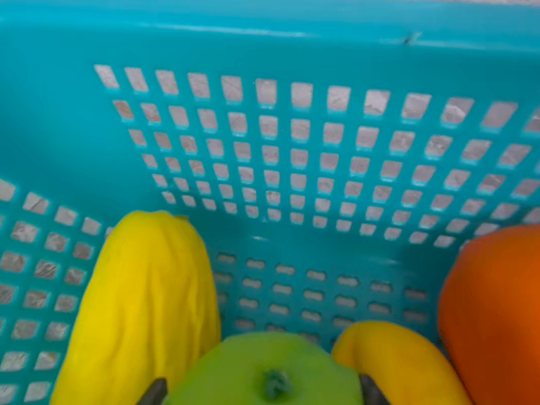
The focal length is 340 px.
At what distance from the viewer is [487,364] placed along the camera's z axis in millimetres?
111

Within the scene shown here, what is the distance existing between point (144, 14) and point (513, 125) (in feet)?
0.337

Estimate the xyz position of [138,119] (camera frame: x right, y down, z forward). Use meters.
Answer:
(-0.047, -0.028, 0.122)

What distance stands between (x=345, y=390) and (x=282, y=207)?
7.9cm

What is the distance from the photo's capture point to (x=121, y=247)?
12.5 centimetres

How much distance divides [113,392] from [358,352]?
0.278 ft

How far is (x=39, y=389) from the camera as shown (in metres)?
0.137

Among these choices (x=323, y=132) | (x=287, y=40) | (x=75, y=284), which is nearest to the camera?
(x=287, y=40)

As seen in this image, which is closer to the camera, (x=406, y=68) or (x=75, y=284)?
(x=406, y=68)

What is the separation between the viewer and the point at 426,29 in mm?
82

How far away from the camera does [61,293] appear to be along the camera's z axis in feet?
0.458

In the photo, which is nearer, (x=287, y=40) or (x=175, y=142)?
(x=287, y=40)

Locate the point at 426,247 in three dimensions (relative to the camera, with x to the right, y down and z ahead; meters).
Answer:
(0.068, 0.018, 0.154)

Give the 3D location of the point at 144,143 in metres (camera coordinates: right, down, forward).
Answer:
(-0.050, -0.022, 0.136)

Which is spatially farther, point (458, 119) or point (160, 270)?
point (160, 270)

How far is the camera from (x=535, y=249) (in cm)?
10.8

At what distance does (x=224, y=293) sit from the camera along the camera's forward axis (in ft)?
0.557

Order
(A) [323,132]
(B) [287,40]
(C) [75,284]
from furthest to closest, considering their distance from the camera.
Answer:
(C) [75,284]
(A) [323,132]
(B) [287,40]

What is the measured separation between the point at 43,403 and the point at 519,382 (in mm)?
168

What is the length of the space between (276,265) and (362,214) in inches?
2.00

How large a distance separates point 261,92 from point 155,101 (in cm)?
3.6

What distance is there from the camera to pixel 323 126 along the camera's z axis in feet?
0.357

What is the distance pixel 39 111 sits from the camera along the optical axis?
4.72 inches
